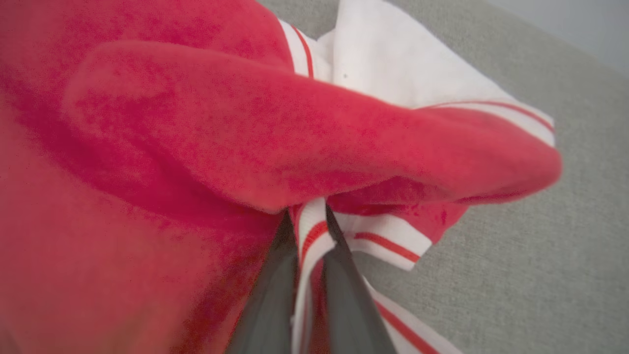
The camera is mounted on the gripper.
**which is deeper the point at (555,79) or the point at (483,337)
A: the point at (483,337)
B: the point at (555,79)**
B

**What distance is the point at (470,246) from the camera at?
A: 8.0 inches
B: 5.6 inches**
B

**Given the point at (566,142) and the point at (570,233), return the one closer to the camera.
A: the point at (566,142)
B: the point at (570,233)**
B

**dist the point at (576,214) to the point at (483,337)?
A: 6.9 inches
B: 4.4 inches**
B

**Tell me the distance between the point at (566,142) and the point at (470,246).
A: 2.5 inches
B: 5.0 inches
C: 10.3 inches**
B

